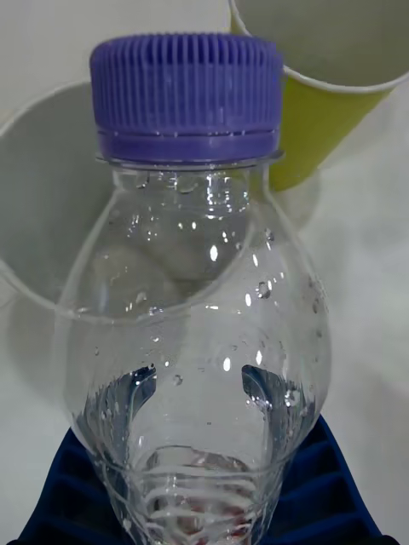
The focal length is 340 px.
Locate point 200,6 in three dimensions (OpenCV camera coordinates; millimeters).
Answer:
(-5, -474, 586)

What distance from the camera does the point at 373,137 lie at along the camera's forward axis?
566mm

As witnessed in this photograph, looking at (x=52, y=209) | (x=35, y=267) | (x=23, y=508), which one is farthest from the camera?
(x=23, y=508)

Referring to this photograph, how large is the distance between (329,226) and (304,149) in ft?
0.509

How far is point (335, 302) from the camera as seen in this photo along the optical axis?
0.484 meters

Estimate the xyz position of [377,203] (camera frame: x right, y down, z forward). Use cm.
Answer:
(27.8, -11.4, 53.4)

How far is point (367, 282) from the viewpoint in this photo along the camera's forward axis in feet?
1.630

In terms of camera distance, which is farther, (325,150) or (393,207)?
(393,207)

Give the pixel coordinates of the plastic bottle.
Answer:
(196, 358)

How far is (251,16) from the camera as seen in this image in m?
0.388

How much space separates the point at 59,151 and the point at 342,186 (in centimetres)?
42.5

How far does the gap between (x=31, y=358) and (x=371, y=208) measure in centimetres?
54.2

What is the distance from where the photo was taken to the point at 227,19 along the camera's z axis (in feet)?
1.922

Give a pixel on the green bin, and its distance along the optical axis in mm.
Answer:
(324, 101), 308 mm

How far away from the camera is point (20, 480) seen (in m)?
0.391

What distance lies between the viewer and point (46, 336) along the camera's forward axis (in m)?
0.433

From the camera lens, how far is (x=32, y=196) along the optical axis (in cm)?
29.3

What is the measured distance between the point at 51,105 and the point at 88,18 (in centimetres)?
41.9

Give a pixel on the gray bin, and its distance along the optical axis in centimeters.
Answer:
[50,220], 33.4 centimeters

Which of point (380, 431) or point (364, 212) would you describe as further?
point (364, 212)
